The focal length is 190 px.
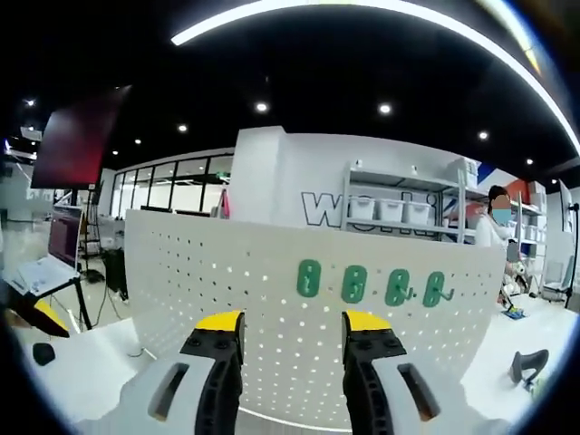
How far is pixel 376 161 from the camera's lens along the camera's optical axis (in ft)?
8.180

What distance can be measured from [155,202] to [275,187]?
3.672 meters

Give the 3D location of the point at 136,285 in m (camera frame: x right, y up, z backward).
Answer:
(-0.344, -0.134, -0.301)

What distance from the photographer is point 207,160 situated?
368.3 centimetres

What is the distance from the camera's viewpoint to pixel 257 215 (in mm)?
2558

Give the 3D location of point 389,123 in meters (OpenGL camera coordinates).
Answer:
(1.504, 1.570, -2.427)

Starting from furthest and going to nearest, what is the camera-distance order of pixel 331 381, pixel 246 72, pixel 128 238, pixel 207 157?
1. pixel 207 157
2. pixel 246 72
3. pixel 128 238
4. pixel 331 381

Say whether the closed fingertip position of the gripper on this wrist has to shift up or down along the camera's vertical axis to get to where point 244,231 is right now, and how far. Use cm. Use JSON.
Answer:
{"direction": "up", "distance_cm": 4.6}

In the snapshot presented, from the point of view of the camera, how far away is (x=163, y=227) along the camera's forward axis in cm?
27.1

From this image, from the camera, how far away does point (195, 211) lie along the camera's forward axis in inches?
141.77

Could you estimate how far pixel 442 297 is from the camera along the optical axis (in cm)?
16.7

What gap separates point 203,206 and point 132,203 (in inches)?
118.85

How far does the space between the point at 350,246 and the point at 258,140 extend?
109.78 inches

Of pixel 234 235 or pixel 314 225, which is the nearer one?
pixel 234 235

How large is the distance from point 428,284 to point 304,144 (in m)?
2.859

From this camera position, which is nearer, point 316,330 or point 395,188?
point 316,330

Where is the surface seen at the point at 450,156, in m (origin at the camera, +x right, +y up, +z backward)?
(2.600, 1.117, -2.208)

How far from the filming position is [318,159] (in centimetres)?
267.4

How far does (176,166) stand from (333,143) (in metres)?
3.709

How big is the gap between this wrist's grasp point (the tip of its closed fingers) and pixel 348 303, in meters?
0.093

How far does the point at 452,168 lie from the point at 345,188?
1.796m

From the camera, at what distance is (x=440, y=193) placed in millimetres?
2182

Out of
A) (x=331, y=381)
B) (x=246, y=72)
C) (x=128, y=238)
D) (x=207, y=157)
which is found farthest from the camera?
(x=207, y=157)

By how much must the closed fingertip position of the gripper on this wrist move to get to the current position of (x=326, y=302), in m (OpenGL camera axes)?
(0.027, -0.034, -0.076)

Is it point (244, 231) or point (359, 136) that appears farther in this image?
point (359, 136)

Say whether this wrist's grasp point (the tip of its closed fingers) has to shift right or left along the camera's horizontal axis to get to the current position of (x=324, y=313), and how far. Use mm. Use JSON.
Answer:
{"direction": "right", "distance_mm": 26}

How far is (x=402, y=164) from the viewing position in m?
2.407
